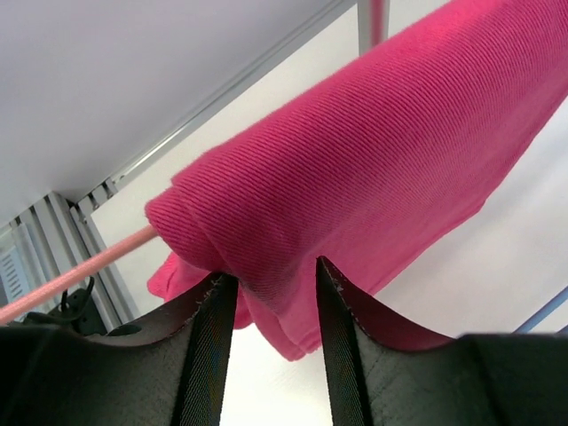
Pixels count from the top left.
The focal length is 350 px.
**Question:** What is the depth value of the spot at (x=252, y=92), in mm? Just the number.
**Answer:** 575

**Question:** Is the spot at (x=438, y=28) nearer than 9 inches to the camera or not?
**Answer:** yes

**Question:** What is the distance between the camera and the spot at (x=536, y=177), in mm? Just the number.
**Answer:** 403

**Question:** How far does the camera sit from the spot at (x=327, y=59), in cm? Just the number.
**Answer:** 56.2

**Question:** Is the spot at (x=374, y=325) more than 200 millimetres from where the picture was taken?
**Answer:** no

